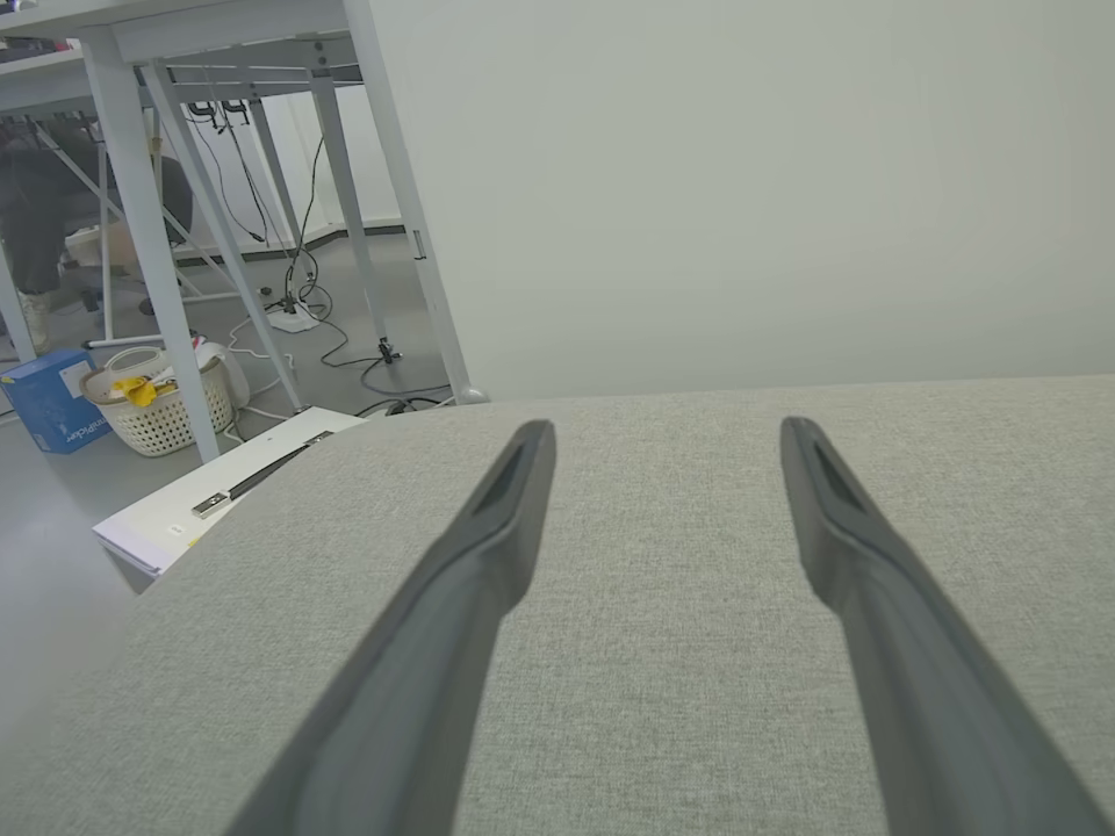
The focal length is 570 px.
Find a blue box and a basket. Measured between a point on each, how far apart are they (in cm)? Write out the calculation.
Blue box: at (65, 422), depth ≈ 109.3 cm
Basket: at (152, 427), depth ≈ 101.5 cm
Offset in the image plane ≈ 26.3 cm
Depth offset = 109.3 − 101.5 = 7.8 cm
Total distance = √(offset in the image plane² + depth offset²) = √(26.3² + 7.8²) = 27.4 cm
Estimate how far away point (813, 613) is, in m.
0.23
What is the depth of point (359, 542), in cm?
30.9
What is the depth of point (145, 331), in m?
1.70
